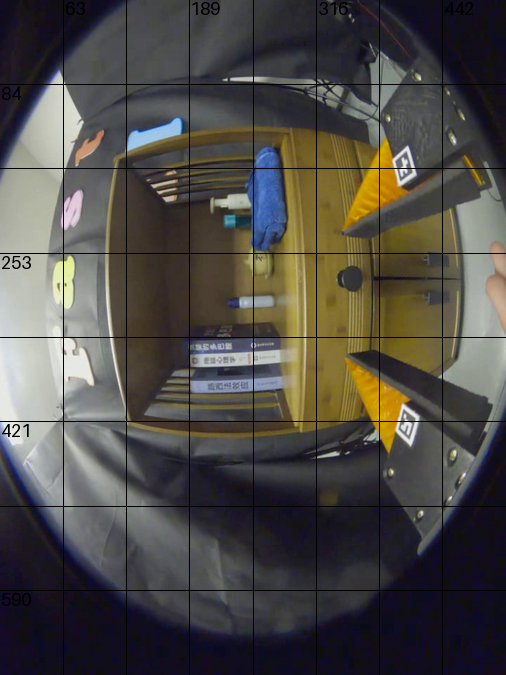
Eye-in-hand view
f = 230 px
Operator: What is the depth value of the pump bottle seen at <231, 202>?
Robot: ~21.4 inches.
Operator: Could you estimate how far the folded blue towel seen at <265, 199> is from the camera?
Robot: ~13.4 inches.
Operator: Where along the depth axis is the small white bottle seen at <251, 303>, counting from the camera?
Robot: ~23.6 inches.
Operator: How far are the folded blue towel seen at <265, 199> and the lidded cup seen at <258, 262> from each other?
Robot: ~8.9 inches.
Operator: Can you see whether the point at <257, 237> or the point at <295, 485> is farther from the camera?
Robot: The point at <295, 485>.
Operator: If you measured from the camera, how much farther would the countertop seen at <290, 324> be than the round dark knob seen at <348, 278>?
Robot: ~4.7 inches.
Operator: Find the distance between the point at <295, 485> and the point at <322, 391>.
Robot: ~18.4 inches.
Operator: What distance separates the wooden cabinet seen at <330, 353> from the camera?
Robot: ~13.7 inches.
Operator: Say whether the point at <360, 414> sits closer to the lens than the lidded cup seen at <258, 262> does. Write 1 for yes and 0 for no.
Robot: 1
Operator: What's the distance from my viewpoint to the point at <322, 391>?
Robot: ~14.3 inches.
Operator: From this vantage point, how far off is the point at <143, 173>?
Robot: ~14.7 inches.
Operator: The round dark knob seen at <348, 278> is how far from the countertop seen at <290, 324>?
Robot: ~6.0 inches.
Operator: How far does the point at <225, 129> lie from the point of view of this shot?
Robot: ~10.6 inches.
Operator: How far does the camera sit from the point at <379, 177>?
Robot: ~2.8 inches.
